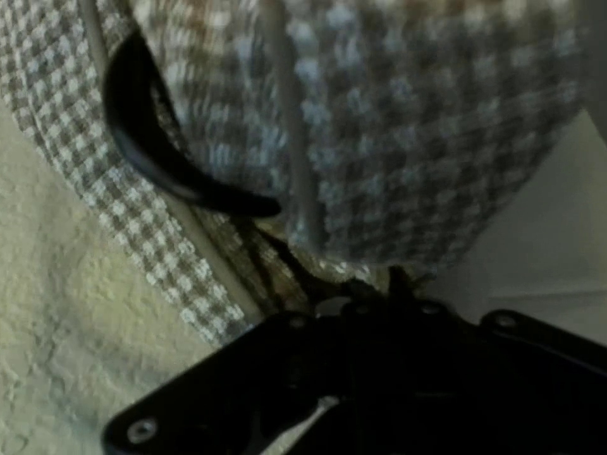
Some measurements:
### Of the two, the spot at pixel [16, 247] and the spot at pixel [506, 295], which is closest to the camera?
the spot at pixel [16, 247]

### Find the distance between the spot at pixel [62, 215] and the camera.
roughly 182 millimetres

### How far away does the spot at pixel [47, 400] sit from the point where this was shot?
roughly 151 millimetres

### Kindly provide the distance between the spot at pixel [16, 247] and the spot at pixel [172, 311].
roughly 64 millimetres

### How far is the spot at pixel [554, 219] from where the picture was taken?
roughly 229 millimetres

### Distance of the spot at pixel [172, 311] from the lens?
roughly 176 millimetres

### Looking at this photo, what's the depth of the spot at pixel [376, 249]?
roughly 116 millimetres

